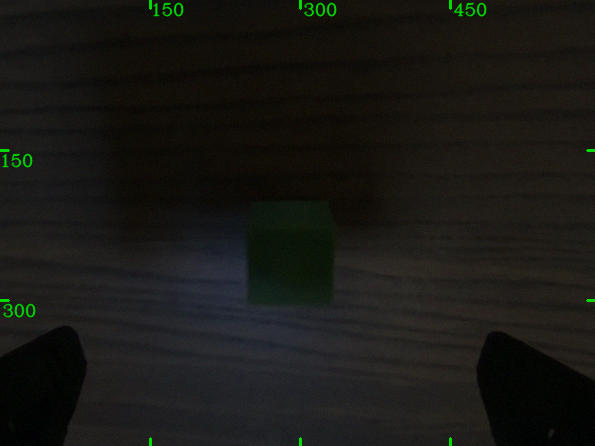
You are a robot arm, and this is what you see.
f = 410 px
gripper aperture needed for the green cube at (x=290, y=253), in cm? ~2.6 cm.
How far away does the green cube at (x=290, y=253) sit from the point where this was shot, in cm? ~11.9 cm.
